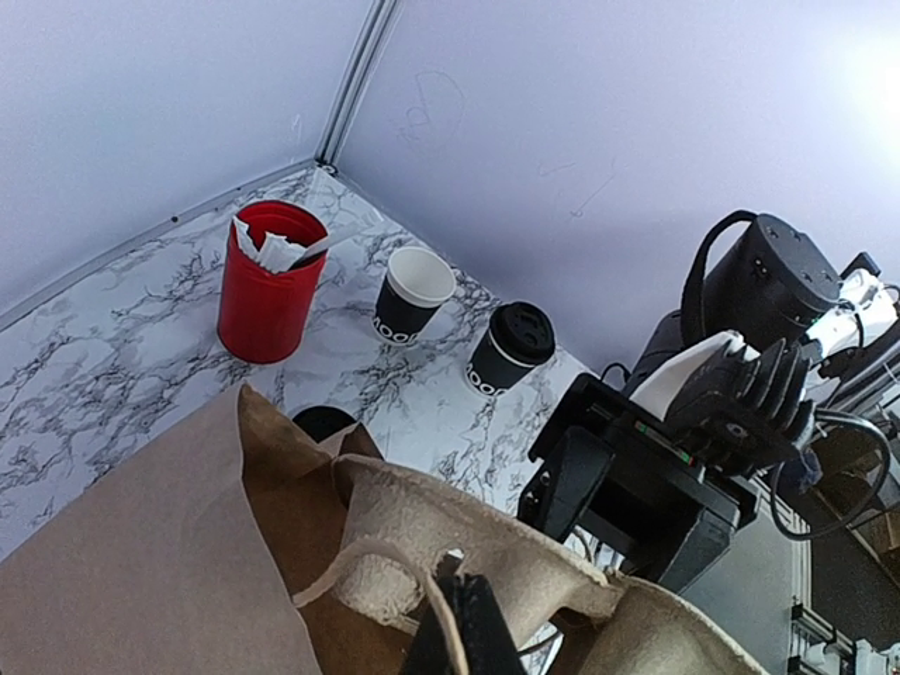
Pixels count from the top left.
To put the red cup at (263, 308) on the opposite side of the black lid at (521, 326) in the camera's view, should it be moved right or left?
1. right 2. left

1

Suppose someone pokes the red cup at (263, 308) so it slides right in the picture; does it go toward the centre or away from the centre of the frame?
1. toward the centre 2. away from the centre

1

